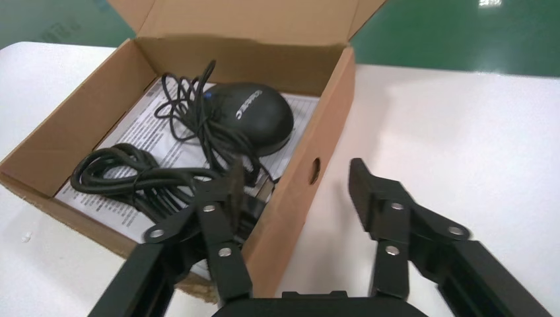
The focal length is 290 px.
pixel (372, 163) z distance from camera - 19 cm
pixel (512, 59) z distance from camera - 21 cm
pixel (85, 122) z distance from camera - 25 cm
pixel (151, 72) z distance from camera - 30 cm
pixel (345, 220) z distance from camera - 18 cm
